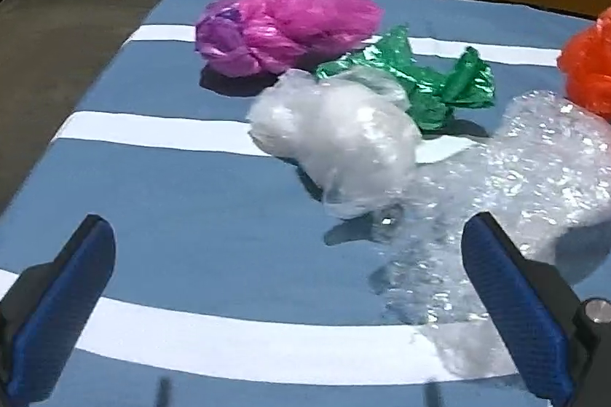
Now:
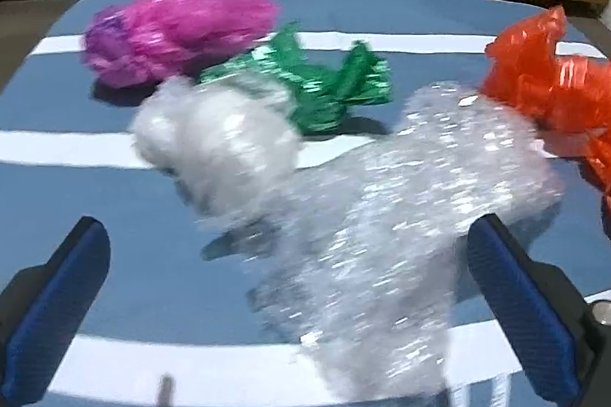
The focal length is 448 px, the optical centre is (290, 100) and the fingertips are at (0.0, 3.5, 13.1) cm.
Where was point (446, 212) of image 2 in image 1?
[559, 204]
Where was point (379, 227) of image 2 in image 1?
[502, 216]
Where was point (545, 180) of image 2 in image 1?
out of view
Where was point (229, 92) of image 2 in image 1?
[354, 86]
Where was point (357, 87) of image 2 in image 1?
[466, 91]
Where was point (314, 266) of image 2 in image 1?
[441, 251]
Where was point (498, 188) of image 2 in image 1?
[598, 187]
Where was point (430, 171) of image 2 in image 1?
[542, 168]
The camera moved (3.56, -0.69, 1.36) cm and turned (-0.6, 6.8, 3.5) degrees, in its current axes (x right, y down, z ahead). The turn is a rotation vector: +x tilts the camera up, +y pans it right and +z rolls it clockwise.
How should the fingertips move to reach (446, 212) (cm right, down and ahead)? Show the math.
In image 1: (559, 204)
Lens distortion: too large to triangulate
Estimated depth ≈ 15.9 cm
Right of the camera ≈ 5.9 cm
Down from the camera ≈ 4.2 cm
From the fingertips = (right, down, depth) - fingertips = (5.9, 4.2, 15.9) - (0.0, 3.5, 13.1) = (5.9, 0.7, 2.8) cm
Between the fingers? no
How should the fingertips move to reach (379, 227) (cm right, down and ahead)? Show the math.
In image 1: (502, 216)
Lens distortion: too large to triangulate
Estimated depth ≈ 15.4 cm
Right of the camera ≈ 3.2 cm
Down from the camera ≈ 4.6 cm
From the fingertips = (right, down, depth) - fingertips = (3.2, 4.6, 15.4) - (0.0, 3.5, 13.1) = (3.2, 1.1, 2.3) cm
Between the fingers? no
